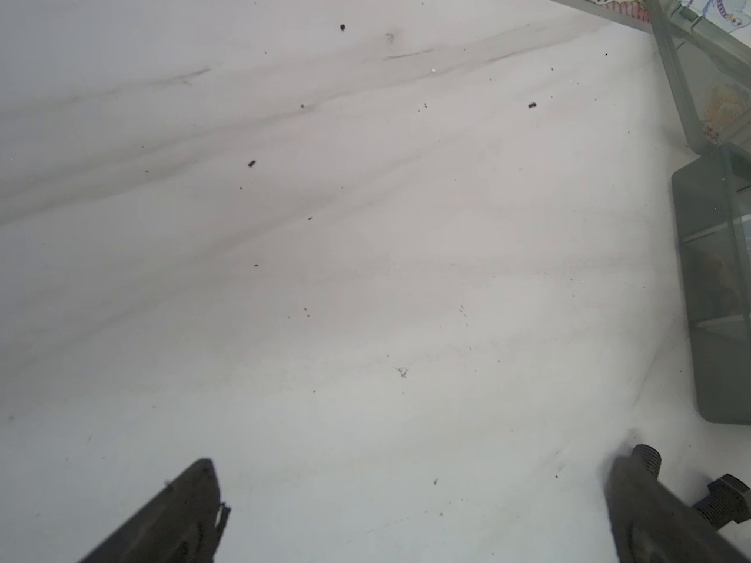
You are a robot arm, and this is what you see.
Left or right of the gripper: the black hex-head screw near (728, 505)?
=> right
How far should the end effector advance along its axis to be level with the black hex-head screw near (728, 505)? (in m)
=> 0.09
